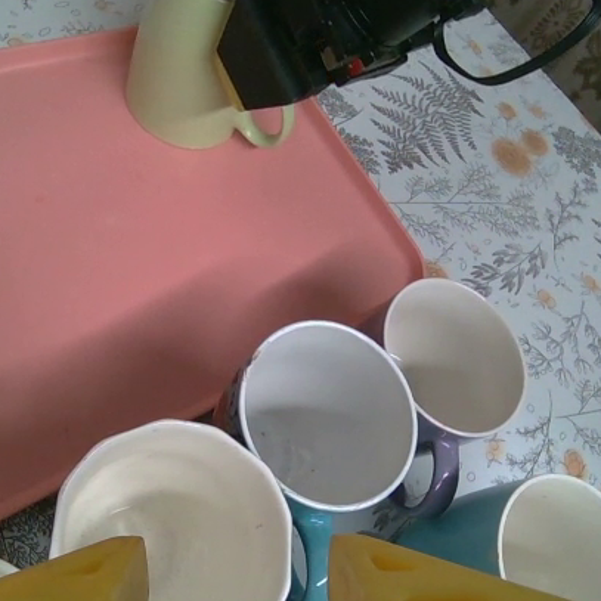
[request] Suppose the lilac mug leans over sideways onto the handle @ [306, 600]. Which side of the lilac mug should be propped, right or left, camera's view?
[reply] Left.
[request] If you slide a sheet of paper up over the printed photo from its bottom edge, which of the handle or the lilac mug gets hidden first?
[reply] The handle.
[request] If a hook dragged the lilac mug horizontally until it reached the nearer side edge of the picture, would it move right or left?
[reply] Right.
[request] Is the pink tray @ [2, 279] farther from the right or left edge of the photo?
[reply] Right.
